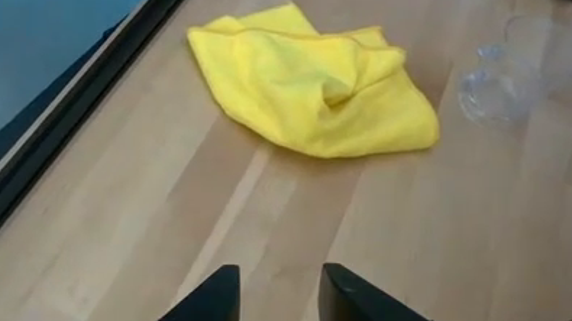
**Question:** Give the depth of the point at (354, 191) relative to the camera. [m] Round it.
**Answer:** The depth is 0.43 meters.

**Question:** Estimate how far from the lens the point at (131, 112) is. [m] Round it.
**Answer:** It's 0.42 meters away.

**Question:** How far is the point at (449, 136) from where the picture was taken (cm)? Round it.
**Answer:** 49 centimeters.

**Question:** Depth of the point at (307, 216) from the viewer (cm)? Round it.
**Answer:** 41 centimeters or so.

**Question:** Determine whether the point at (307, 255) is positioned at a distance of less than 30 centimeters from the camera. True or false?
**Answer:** false

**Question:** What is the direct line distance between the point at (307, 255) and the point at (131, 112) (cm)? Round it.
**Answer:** Best guess: 20 centimeters.

